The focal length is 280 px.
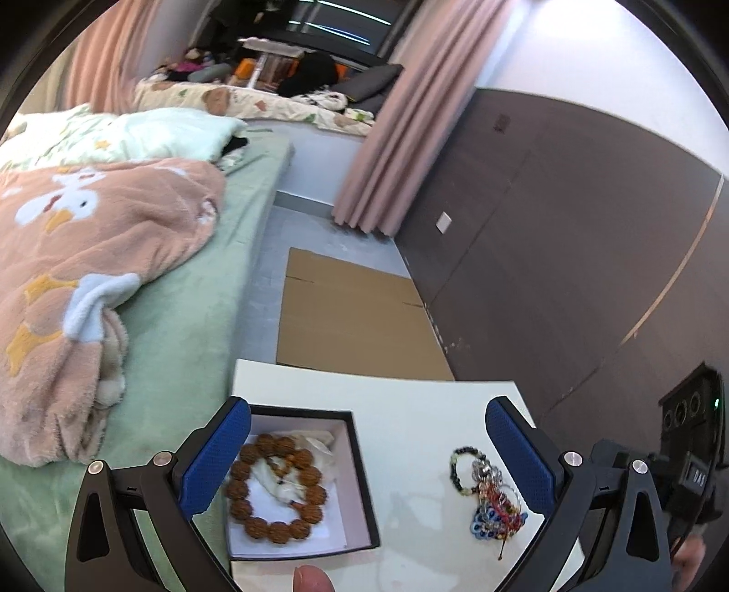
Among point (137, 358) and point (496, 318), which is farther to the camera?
point (496, 318)

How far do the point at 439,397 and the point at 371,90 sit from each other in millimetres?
1778

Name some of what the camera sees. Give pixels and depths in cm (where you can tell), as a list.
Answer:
- black box [360,478]: 18.8 cm
- brown bead bracelet [276,490]

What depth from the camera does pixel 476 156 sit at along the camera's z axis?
1136mm

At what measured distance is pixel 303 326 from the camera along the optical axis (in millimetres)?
965

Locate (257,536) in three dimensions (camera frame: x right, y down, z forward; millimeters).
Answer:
(-81, 163, 149)

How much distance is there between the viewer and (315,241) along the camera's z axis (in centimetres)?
142.0

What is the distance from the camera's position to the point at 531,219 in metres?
0.830

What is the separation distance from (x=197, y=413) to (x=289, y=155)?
4.007 ft

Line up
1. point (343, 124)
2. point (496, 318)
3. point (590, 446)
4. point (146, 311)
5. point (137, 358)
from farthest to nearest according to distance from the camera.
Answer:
point (343, 124) > point (496, 318) > point (590, 446) > point (146, 311) > point (137, 358)

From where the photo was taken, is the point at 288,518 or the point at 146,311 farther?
the point at 146,311

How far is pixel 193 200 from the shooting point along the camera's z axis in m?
0.371

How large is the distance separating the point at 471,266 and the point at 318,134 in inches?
42.69

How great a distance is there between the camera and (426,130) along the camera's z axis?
126.5 centimetres

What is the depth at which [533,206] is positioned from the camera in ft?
2.694

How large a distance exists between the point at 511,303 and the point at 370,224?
3.251 ft

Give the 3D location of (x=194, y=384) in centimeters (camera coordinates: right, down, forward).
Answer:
(-16.9, 6.6, 23.3)

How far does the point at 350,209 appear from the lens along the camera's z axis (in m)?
1.508
